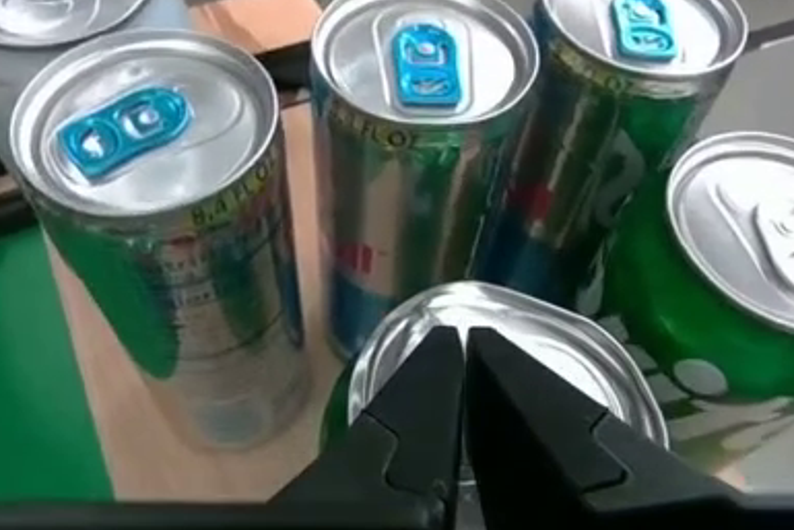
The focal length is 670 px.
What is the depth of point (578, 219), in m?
0.198
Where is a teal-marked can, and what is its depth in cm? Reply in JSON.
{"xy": [642, 27], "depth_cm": 16.2}
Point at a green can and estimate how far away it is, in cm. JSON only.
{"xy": [755, 281], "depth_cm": 13.5}
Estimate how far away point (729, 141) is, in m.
0.156
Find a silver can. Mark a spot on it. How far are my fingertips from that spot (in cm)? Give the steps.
Where the fingertips would meet: pixel (476, 362), depth ≈ 10.9 cm
Silver can: pixel (147, 137), depth ≈ 13.1 cm
Ahead = object depth - fingertip depth = 13.1 - 10.9 = 2.2 cm
Right of the fingertips ≈ -6.2 cm
Down from the fingertips ≈ -4.0 cm
Straight-line distance = √(ahead² + right² + down²) = √(2.2² + (-6.2)² + (-4.0)²) = 7.7 cm
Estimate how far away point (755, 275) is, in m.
0.136
